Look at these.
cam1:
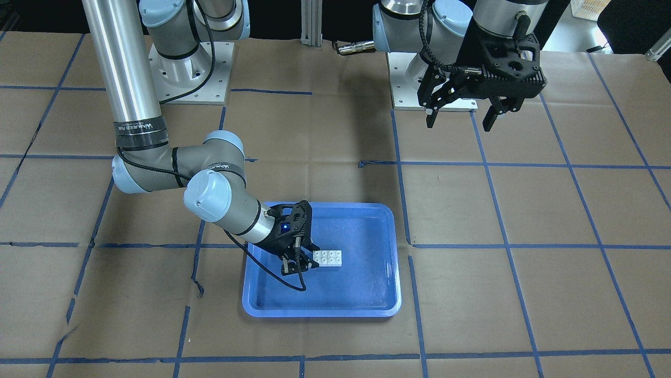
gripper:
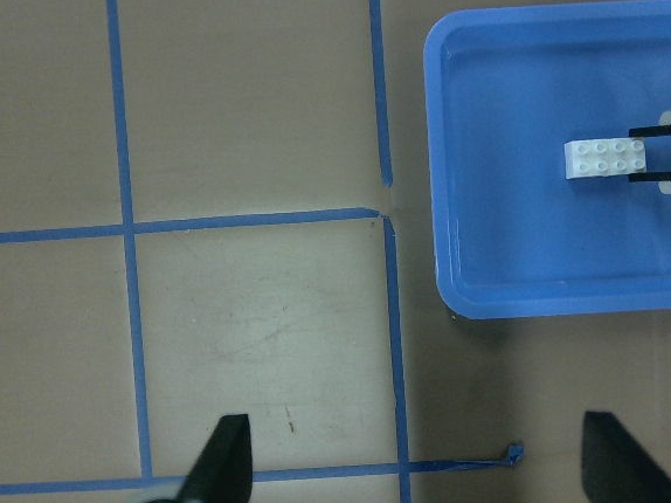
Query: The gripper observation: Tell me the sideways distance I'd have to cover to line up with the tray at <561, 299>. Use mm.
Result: Right 148 millimeters
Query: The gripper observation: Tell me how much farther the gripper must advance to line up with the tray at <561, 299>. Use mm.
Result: Around 307 millimeters
